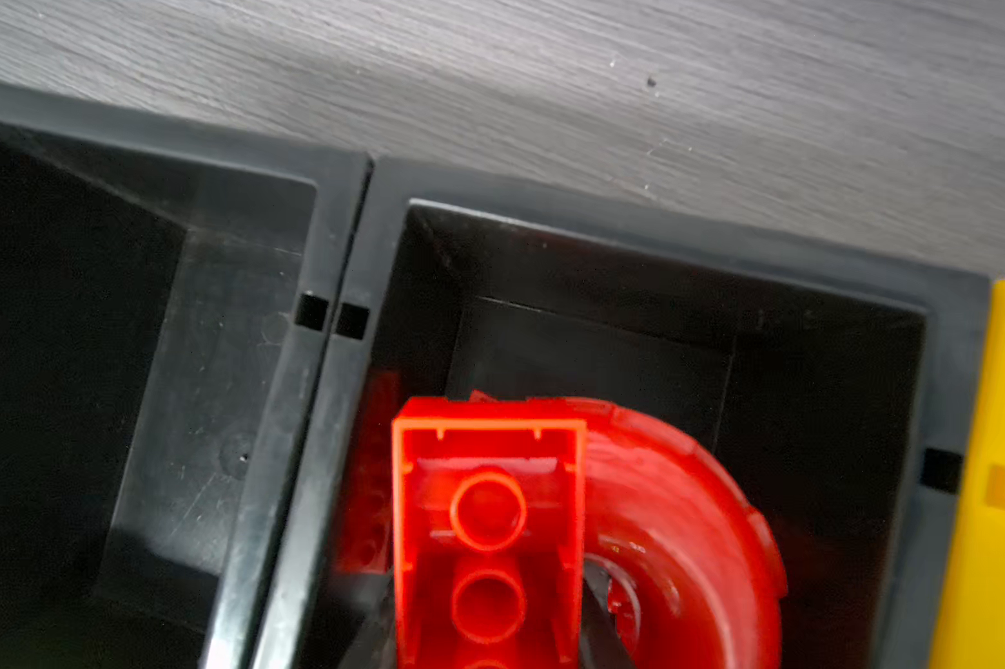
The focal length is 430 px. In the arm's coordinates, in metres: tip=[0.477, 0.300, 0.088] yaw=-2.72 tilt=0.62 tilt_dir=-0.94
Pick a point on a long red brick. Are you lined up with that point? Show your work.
Long red brick: pixel (490, 562)
Going straight down, the gripper lands at: (485, 595)
Offset right in the image ≈ 0.004 m
Offset up in the image ≈ 0.012 m
Image right, in the arm's axes = (cos(yaw), sin(yaw)) = (cos(-2.72), sin(-2.72)) = (-0.912, -0.409)
Image up, in the arm's axes = (-sin(yaw), cos(yaw)) = (0.409, -0.912)
Move = offset right * image right + offset up * image up = 0.004 * (-0.912, -0.409) + 0.012 * (0.409, -0.912) = (0.001, -0.013) m
New position = tip + move = (0.477, 0.300) + (0.001, -0.013) = (0.478, 0.287) m
Length of the move = sqrt(0.001^2 + (-0.013)^2) = 0.013 m
Lined up (within 0.02 m)? 0.013 < 0.02, so yes
